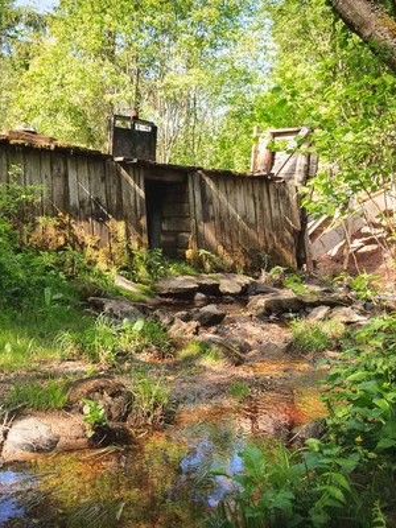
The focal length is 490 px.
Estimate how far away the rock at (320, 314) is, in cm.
761.1
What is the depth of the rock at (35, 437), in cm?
310.4
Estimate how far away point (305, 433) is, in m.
3.158
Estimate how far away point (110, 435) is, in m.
3.219
